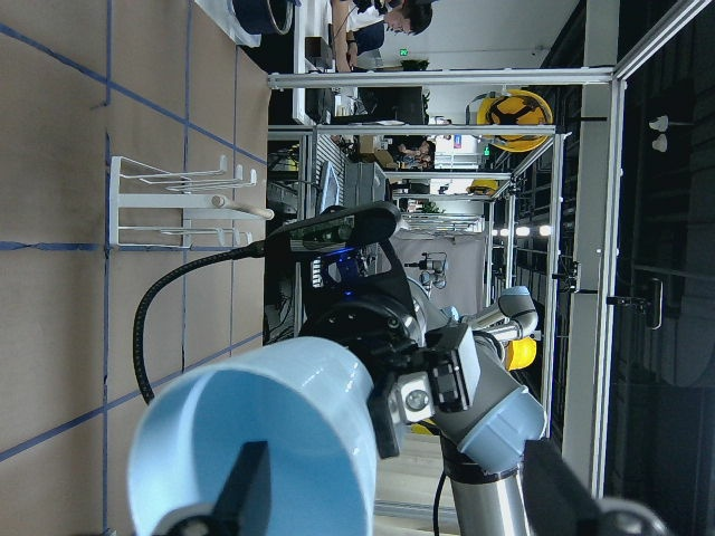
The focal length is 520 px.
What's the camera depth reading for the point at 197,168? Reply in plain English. About 40 inches.
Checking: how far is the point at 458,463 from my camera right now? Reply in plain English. About 16 inches from the camera.
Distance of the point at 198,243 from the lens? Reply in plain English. 41 inches.
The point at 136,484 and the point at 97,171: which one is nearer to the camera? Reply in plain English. It's the point at 136,484.
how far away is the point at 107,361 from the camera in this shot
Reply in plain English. It's roughly 30 inches from the lens.
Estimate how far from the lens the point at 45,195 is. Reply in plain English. Approximately 25 inches.
